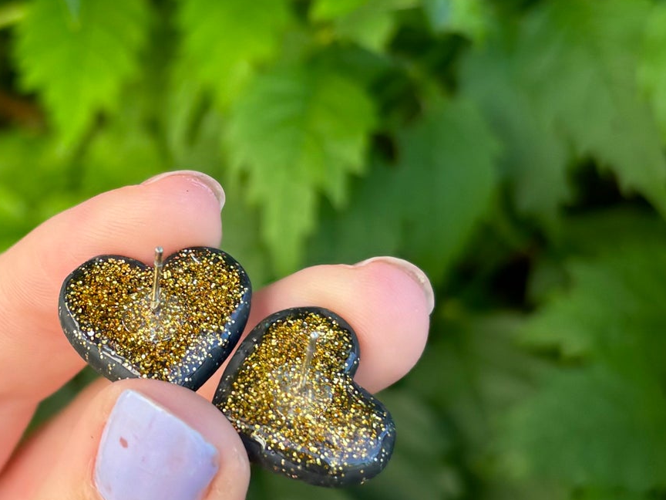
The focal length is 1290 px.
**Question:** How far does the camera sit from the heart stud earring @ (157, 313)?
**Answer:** The depth is 0.126 m.

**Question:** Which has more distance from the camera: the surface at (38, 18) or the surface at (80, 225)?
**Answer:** The surface at (38, 18), I'd say.

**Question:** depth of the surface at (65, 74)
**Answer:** The depth is 0.176 m.

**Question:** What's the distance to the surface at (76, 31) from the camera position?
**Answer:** Its depth is about 0.178 m.

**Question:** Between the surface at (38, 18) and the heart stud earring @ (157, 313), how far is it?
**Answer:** My estimate is 0.072 m.

